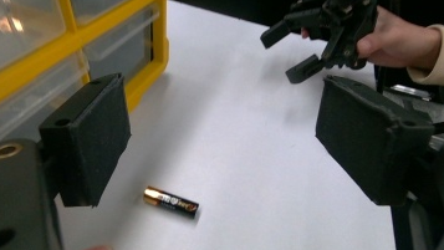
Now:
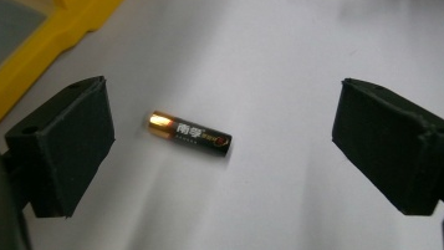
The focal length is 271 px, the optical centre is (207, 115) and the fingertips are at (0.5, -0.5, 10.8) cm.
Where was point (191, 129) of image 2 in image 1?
[171, 199]
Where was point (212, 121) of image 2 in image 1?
[187, 194]
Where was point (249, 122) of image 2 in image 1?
[212, 196]
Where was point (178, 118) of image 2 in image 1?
[163, 191]
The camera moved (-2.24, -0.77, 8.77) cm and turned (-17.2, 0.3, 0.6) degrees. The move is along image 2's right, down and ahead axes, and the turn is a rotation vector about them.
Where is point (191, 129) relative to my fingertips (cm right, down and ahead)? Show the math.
Same point in image 1: (171, 199)
Lens distortion: small, but the point shifts too little to triangulate reliably
Depth ≈ 15.8 cm
Right of the camera = (x - centre x) * depth / focal length = (191 - 207) * 15.8 / 271 = -0.9 cm
Down from the camera = (y - centre y) * depth / focal length = (129 - 115) * 15.8 / 271 = 0.8 cm
Offset = (right, down, depth) - fingertips = (-0.9, 0.8, 15.8) - (0.5, -0.5, 10.8) = (-1.4, 1.3, 5.0) cm
Would closing now pinch that exact spot? no
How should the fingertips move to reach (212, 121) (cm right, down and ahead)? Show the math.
Same point in image 1: (187, 194)
Lens distortion: small
Corrected for the turn = (187, 194) rotated by (17.2, -0.3, -0.6) degrees = (187, 111)
Disparity in x = 187 - 212 = -25 px
Pixels from centre = 187 - 207 = -20 px
Depth = (focal length * move right - pixels from centre * move ahead) / disparity = (271 * (-2.24) - (-20) * 8.77) / (-25) = (-607.04 - (-175.4)) / (-25) = -431.64 / (-25) = 17.3 cm
Right of the camera = (x - centre x) * depth / focal length = (212 - 207) * 17.3 / 271 = 0.3 cm
Down from the camera = (y - centre y) * depth / focal length = (121 - 115) * 17.3 / 271 = 0.4 cm
Offset = (right, down, depth) - fingertips = (0.3, 0.4, 17.3) - (0.5, -0.5, 10.8) = (-0.2, 0.9, 6.5) cm
Would closing now pinch that exact spot? no
